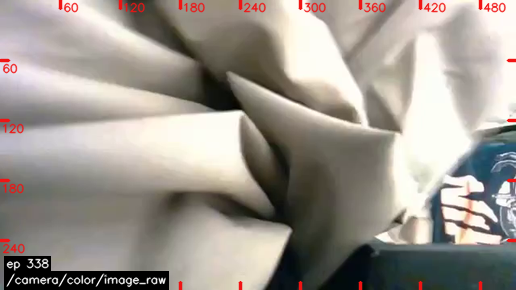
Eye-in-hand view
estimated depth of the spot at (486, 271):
37mm
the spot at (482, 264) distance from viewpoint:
36mm
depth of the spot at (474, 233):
594mm
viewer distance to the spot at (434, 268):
36mm
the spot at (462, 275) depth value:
37mm
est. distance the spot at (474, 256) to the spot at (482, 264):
2mm
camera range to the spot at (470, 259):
36mm
